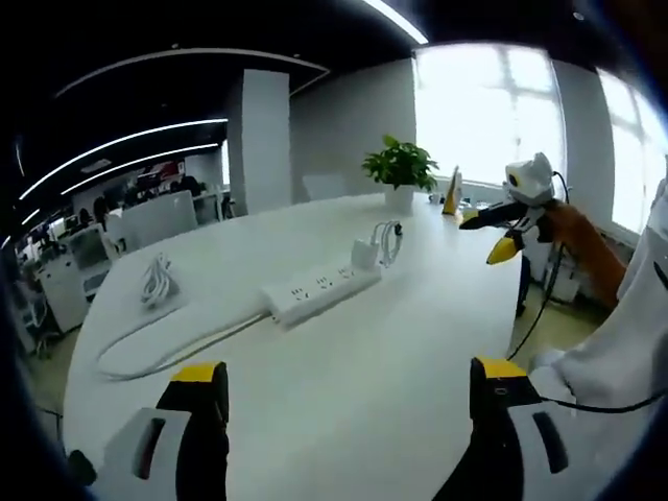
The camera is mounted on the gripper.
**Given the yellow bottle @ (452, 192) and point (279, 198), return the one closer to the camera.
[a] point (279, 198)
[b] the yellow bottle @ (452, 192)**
b

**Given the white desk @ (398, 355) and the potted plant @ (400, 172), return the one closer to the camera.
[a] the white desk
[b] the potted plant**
a

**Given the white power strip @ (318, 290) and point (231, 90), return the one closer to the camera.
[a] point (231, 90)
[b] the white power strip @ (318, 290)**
b

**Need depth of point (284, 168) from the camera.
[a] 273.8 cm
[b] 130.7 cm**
a

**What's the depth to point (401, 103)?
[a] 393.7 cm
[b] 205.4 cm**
b

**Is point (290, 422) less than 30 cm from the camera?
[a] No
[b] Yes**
b

